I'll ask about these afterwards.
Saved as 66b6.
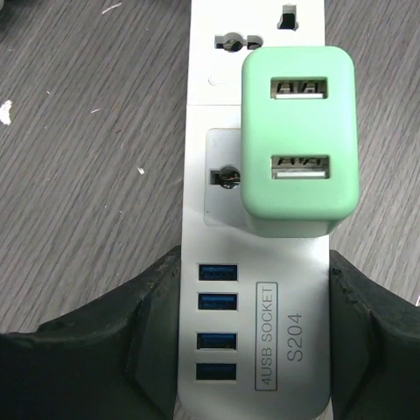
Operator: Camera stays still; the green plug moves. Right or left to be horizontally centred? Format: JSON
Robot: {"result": "left"}
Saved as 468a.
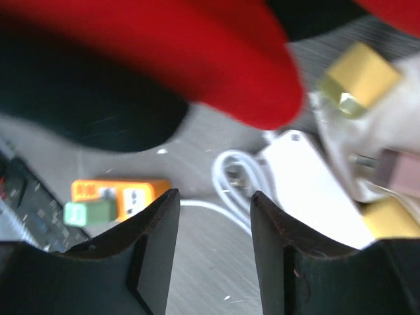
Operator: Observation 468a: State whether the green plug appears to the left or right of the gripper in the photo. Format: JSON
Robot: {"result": "left"}
